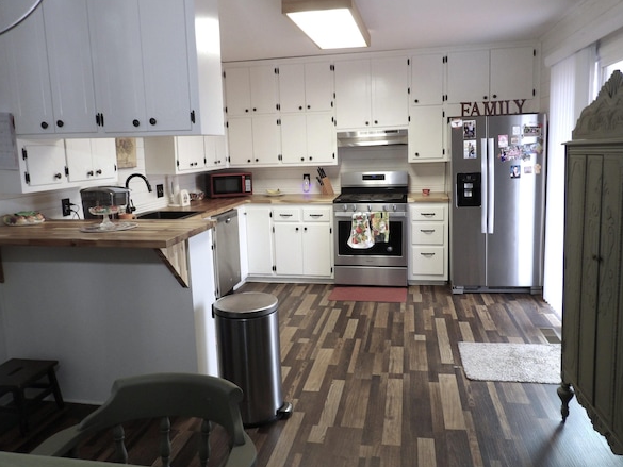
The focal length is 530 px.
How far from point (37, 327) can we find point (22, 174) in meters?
0.90

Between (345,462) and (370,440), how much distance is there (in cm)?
23

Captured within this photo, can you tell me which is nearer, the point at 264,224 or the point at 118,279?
the point at 118,279

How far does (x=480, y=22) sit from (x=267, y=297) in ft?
10.2

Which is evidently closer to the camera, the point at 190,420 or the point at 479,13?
the point at 190,420

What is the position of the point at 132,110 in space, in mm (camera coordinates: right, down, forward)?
(-968, -668, 2880)

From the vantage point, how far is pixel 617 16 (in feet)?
10.7

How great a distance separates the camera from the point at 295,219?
18.9ft

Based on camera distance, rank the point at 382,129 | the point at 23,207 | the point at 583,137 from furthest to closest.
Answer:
1. the point at 382,129
2. the point at 23,207
3. the point at 583,137

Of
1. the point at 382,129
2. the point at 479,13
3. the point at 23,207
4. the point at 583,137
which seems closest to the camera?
the point at 583,137

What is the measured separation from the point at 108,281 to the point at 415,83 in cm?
390

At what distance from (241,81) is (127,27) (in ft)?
10.8

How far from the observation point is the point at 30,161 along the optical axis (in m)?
3.09

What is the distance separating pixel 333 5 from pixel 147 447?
112 inches

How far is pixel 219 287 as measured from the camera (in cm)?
511

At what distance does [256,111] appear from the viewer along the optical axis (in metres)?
6.05

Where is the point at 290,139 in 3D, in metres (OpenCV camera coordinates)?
(-0.24, -1.06, 6.00)

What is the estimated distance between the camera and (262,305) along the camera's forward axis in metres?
2.92

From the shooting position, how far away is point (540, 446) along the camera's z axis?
8.51 ft

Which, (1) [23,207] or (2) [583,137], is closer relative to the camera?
(2) [583,137]

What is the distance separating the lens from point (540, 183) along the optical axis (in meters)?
4.96

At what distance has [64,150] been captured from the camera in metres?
3.35

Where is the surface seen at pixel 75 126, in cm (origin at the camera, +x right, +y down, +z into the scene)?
(-132, -60, 296)
